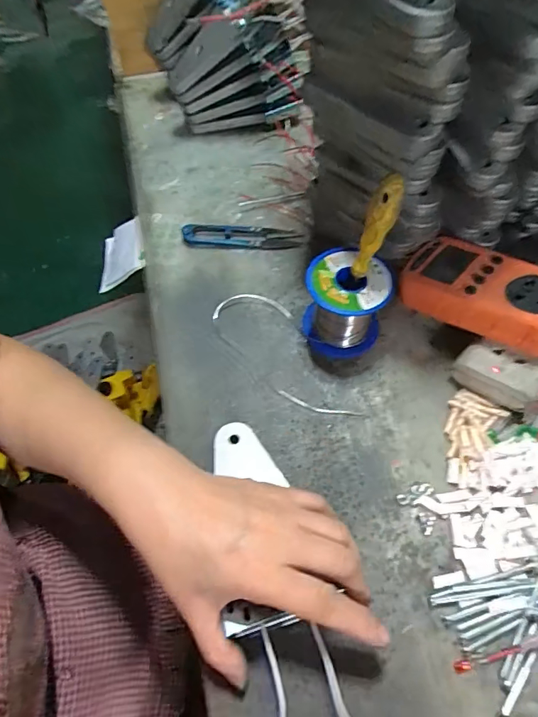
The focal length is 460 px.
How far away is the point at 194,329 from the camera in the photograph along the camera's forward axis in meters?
0.408

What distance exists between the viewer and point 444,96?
279mm

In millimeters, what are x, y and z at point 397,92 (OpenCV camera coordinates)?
(81, -168, 292)

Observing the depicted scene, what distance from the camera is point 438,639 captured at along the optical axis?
0.283 meters

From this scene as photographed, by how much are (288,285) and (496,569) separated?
0.273 meters

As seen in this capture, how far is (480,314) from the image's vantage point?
0.348 m

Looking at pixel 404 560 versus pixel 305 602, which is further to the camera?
pixel 404 560

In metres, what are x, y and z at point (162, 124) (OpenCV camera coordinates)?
(-0.128, -0.279, 0.551)

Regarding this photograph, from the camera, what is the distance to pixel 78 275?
1.498 m

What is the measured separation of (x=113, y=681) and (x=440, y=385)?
0.344m

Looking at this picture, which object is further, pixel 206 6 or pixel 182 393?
pixel 206 6

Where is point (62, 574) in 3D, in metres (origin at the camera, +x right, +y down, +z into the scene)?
(-0.172, 0.180, 0.384)

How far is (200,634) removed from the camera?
0.850ft

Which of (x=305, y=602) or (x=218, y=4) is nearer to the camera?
(x=305, y=602)

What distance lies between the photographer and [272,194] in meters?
0.484

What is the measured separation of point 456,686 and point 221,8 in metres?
0.611

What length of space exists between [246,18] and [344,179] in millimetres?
221

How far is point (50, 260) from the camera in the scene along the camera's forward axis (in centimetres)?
151.9

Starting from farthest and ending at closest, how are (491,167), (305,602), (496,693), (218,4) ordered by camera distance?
(218,4)
(491,167)
(496,693)
(305,602)

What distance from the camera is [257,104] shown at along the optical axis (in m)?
0.515

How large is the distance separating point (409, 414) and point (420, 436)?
0.062 ft

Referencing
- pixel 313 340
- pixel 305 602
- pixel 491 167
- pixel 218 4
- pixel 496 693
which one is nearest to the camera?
pixel 305 602

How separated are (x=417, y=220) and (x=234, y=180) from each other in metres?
0.230
